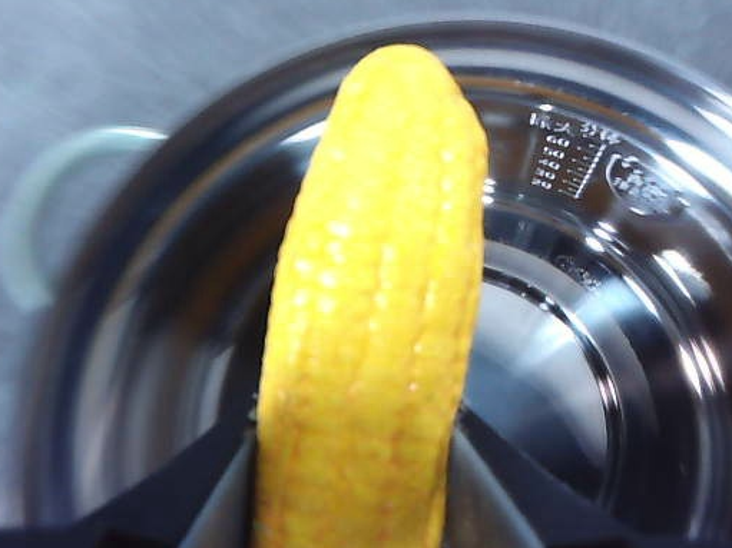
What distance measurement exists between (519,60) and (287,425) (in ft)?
0.49

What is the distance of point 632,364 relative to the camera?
0.25 meters

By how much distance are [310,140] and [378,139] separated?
11.5 cm

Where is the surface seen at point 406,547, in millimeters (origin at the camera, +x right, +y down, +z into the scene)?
(6, 44, 102)

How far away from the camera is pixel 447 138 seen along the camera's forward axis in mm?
110

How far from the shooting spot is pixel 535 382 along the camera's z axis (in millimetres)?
277

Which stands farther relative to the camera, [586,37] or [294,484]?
[586,37]

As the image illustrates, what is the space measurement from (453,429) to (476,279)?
28mm

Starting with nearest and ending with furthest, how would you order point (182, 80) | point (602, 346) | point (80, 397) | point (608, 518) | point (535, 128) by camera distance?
point (608, 518), point (80, 397), point (535, 128), point (602, 346), point (182, 80)

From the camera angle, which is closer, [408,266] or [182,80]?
[408,266]

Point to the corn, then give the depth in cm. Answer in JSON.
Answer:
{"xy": [376, 332], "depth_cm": 10.0}

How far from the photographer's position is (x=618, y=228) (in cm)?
22.7

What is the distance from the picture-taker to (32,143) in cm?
37.0

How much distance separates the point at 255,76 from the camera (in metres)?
0.21

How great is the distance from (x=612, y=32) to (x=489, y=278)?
0.16m

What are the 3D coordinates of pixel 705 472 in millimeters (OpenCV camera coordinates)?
(115, 67, 219)

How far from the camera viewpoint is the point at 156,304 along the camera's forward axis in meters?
0.21

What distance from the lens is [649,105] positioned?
192 millimetres
